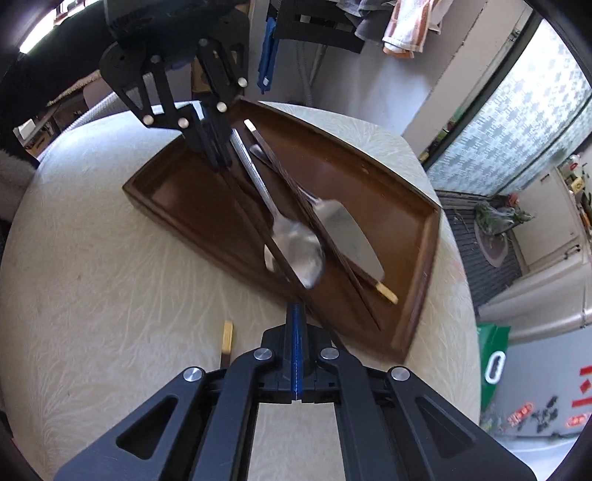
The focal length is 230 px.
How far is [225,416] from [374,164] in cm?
23.7

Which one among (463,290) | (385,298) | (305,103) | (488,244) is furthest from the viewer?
(488,244)

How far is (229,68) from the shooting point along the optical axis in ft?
0.412

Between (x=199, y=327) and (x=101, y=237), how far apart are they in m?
0.134

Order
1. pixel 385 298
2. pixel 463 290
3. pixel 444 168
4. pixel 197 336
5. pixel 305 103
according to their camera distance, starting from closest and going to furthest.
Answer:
pixel 197 336 < pixel 385 298 < pixel 463 290 < pixel 444 168 < pixel 305 103

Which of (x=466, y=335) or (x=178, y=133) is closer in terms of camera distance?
(x=466, y=335)

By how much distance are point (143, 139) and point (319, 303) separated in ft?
0.905

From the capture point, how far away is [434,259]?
185mm

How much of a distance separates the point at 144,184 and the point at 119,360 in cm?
15.6

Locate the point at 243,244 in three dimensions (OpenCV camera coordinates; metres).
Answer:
(-0.040, -0.004, 0.175)

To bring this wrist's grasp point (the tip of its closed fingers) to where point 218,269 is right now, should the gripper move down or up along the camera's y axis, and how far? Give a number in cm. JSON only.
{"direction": "up", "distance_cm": 2.0}

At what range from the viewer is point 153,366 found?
133mm

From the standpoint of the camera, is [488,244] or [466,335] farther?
[488,244]

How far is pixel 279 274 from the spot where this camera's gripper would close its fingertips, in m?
0.039

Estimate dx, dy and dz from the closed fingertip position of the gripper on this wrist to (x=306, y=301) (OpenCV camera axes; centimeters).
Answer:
(0.7, 0.0, 2.8)

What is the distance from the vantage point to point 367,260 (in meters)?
0.187

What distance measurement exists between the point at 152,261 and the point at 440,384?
0.973 ft

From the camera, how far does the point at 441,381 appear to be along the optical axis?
16.8 centimetres

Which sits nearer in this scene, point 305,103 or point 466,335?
point 466,335

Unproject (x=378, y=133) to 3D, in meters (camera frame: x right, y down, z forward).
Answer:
(0.124, -0.172, 0.290)

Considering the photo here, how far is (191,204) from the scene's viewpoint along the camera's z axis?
0.587 ft

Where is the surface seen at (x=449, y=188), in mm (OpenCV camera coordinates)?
(788, -313, 936)

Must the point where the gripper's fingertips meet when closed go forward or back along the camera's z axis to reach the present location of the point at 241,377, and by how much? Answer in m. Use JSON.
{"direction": "back", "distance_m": 0.063}

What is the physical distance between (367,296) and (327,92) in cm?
103.0

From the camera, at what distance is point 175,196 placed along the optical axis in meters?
0.179

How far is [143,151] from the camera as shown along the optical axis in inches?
8.01

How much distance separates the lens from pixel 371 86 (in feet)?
1.889
